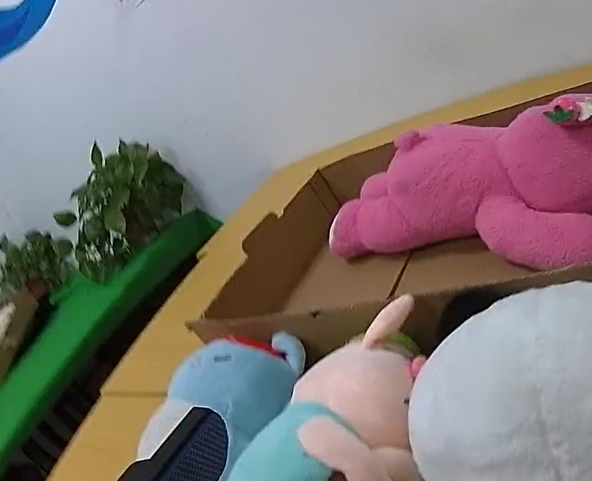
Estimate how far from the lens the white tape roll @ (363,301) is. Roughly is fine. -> I can't spot any white tape roll.
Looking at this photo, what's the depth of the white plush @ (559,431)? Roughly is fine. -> 0.14 m
